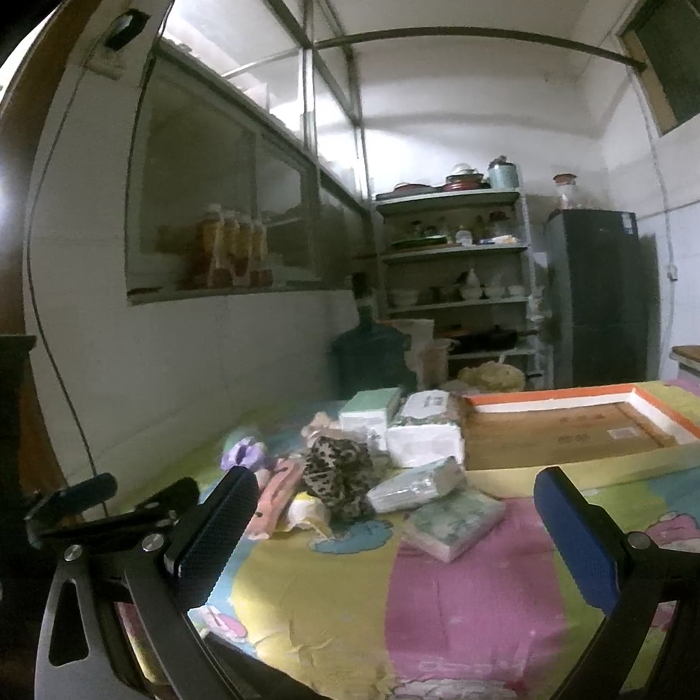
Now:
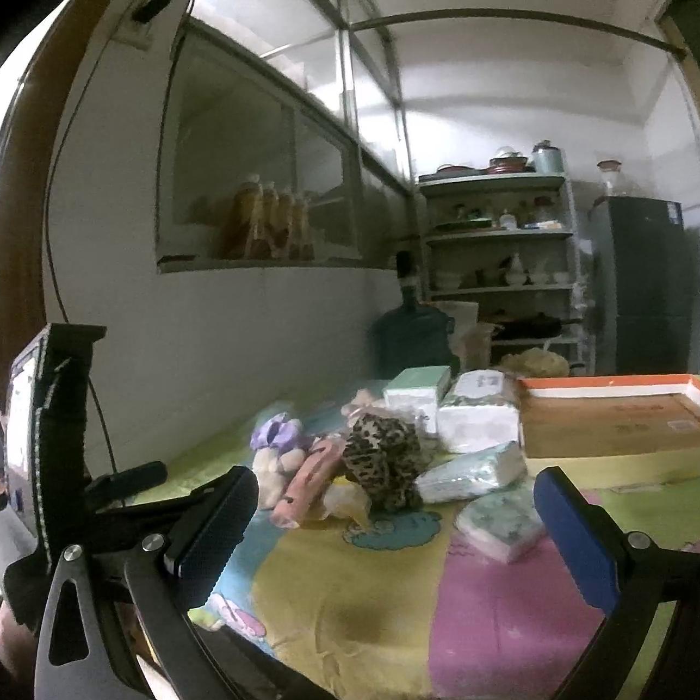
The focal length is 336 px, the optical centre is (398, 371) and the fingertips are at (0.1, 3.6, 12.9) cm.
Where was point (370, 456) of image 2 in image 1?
[326, 474]
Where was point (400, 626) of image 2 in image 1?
[362, 620]
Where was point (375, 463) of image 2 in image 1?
[331, 479]
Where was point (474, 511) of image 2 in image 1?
[418, 518]
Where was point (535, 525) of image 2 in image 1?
[471, 527]
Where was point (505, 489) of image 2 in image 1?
[444, 498]
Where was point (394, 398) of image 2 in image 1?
[348, 420]
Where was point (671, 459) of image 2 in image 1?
[610, 466]
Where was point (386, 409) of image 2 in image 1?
[341, 430]
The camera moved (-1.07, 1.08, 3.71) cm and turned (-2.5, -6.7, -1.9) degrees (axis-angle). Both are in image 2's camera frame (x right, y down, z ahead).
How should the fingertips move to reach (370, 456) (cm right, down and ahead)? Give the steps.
Same point in image 1: (326, 474)
Lens distortion: small
With the camera's turn undone = (326, 474) rotated by (2.5, 6.7, 1.9) degrees = (364, 455)
Disparity in x = 364 - 370 = -6 px, too small to triangulate
Depth ≈ 26.0 cm
Right of the camera ≈ -2.3 cm
Down from the camera ≈ 6.8 cm
From the fingertips = (right, down, depth) - fingertips = (-2.3, 6.8, 26.0) - (0.1, 3.6, 12.9) = (-2.4, 3.2, 13.1) cm
Between the fingers? no
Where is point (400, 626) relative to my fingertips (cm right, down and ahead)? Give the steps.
Same point in image 1: (362, 620)
Lens distortion: noticeable, but triangulation still works here
With the camera's turn undone = (362, 620) rotated by (2.5, 6.7, 1.9) degrees = (394, 596)
Disparity in y = 596 - 626 = -30 px
Pixels from centre = 596 - 371 = 225 px
Depth = (focal length × move down - pixels from centre × move ahead) / disparity = (336 × 1.08 - 225 × 3.71) / (-30) = (362.88 - 834.75) / (-30) = -471.87 / (-30) = 15.7 cm
Right of the camera ≈ 0.1 cm
Down from the camera ≈ 15.2 cm
From the fingertips = (right, down, depth) - fingertips = (0.1, 15.2, 15.7) - (0.1, 3.6, 12.9) = (0.0, 11.6, 2.8) cm
Between the fingers? no
